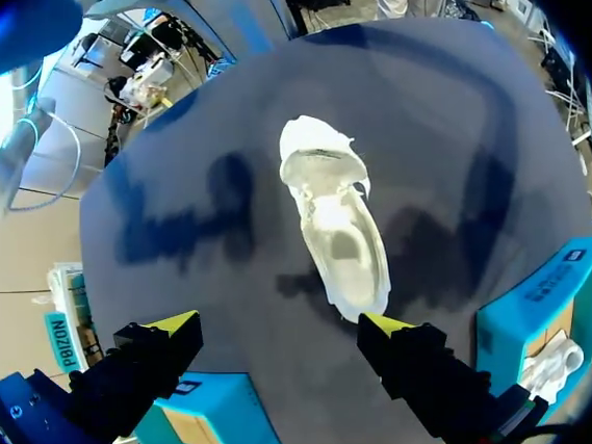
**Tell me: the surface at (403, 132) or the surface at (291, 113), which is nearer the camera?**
surface at (403, 132)

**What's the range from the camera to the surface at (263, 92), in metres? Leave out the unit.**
0.382

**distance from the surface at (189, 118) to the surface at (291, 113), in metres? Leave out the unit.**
0.250

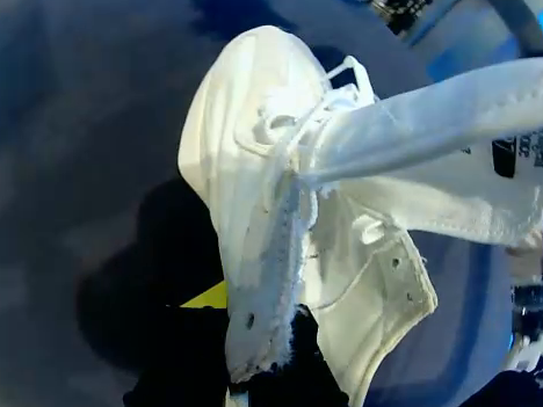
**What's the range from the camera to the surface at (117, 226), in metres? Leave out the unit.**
0.170

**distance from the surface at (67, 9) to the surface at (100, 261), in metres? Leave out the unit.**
0.364

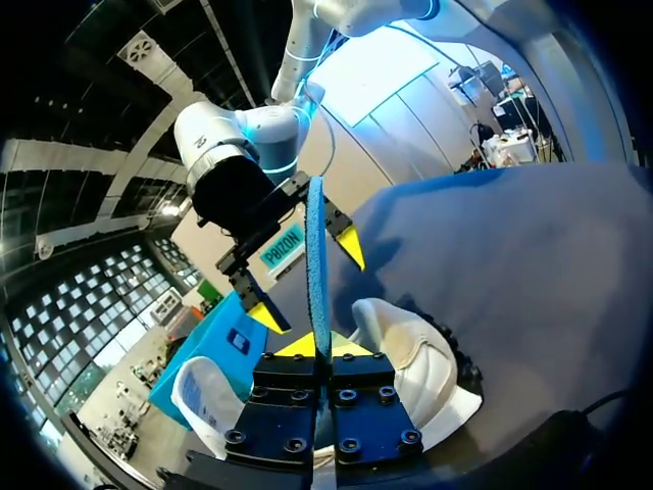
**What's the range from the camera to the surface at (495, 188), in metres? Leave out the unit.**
0.284

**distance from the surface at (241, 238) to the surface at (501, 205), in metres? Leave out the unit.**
0.368

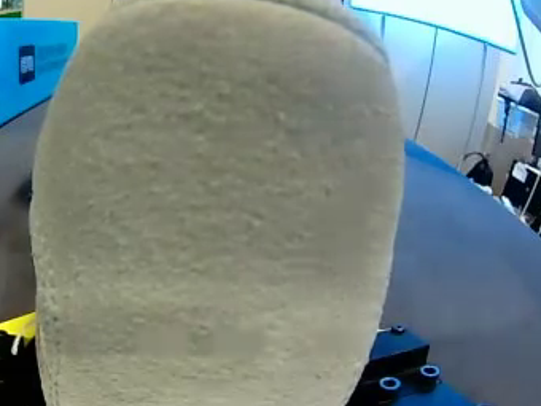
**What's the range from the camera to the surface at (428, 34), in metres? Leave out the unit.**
2.074

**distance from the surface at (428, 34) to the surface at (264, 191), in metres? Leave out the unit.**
2.657

